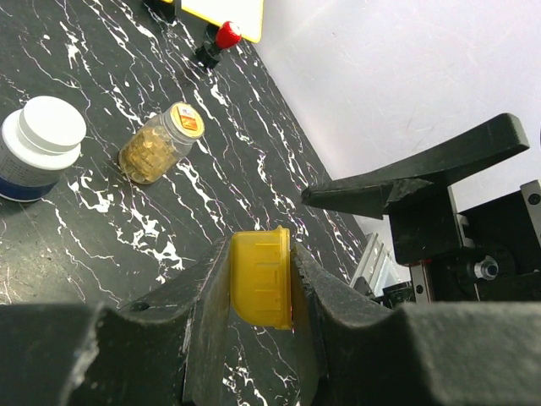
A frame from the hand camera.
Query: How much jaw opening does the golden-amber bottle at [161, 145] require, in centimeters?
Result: 4.8 centimeters
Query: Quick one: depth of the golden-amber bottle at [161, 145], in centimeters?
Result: 32.1 centimeters
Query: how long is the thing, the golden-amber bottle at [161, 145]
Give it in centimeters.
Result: 10.2 centimeters
